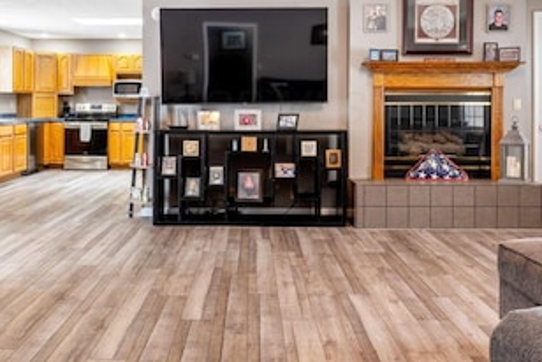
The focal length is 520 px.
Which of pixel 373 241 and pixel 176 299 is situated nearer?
pixel 176 299

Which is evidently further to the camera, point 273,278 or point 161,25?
point 161,25

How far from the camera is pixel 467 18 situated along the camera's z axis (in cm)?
489

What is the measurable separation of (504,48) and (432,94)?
0.80 m

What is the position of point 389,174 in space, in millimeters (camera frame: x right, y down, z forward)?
(1148, -84, 5164)

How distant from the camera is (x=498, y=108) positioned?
5.04 metres

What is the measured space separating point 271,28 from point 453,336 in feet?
10.7

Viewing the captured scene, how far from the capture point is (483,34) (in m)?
4.94

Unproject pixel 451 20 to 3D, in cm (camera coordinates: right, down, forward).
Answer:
(172, -155, 489)

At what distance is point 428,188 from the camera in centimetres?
477

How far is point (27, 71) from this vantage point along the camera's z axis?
854 centimetres

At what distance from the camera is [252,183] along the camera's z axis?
492cm

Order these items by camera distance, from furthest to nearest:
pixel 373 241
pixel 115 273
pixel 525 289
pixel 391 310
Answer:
1. pixel 373 241
2. pixel 115 273
3. pixel 391 310
4. pixel 525 289

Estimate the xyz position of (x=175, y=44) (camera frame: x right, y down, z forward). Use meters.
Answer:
(-0.93, -1.32, 4.88)

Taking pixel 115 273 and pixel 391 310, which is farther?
pixel 115 273

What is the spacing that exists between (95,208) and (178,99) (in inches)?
63.3

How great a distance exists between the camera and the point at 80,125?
876 centimetres

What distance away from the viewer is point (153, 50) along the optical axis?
16.3 feet

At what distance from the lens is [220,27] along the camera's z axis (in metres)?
4.86

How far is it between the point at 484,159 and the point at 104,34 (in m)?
6.47

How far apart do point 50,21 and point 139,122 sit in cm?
348

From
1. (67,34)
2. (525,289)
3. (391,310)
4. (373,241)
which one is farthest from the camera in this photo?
(67,34)

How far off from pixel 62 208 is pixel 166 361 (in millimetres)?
3758
